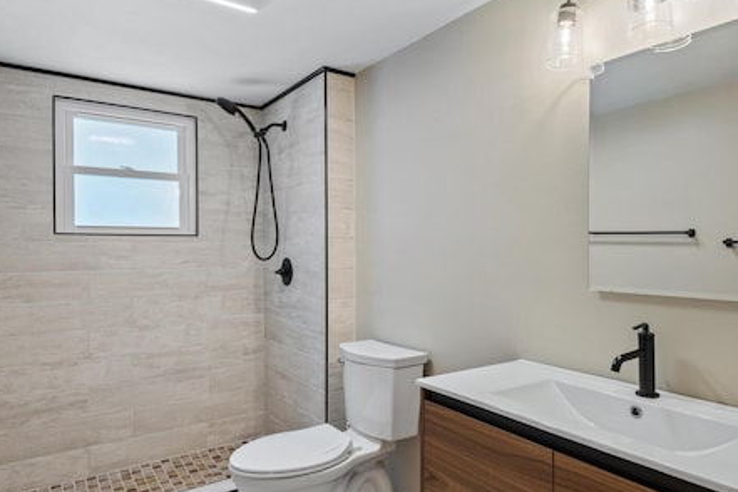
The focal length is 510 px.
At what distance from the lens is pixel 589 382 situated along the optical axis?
1.57 m

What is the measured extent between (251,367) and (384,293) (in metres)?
1.36

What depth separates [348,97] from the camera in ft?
9.56

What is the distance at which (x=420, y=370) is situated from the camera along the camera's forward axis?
2346 millimetres

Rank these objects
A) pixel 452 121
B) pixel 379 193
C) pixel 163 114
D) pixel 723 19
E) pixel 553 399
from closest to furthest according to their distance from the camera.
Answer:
1. pixel 723 19
2. pixel 553 399
3. pixel 452 121
4. pixel 379 193
5. pixel 163 114

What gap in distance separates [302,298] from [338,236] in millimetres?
489

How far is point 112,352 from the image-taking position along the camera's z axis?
10.2 feet

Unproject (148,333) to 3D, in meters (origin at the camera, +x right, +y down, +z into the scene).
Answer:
(-1.34, 0.53, 3.21)

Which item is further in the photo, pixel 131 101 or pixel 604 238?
pixel 131 101

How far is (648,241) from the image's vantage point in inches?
59.0

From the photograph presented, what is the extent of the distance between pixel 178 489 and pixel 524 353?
6.78 feet

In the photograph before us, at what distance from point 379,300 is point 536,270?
106cm

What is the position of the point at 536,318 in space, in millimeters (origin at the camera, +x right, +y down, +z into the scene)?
(607, 262, 1834)

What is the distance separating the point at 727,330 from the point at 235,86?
9.31 ft

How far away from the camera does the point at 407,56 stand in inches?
98.2

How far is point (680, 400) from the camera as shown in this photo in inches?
53.7

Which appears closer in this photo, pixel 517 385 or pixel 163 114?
pixel 517 385

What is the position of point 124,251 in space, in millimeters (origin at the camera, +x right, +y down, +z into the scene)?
(-1453, 33, 3150)

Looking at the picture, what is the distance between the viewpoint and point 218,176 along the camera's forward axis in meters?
3.44

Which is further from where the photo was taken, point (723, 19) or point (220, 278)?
point (220, 278)

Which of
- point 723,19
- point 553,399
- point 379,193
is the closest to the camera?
point 723,19

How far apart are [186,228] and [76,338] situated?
88cm

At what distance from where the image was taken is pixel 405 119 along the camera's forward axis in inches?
98.8
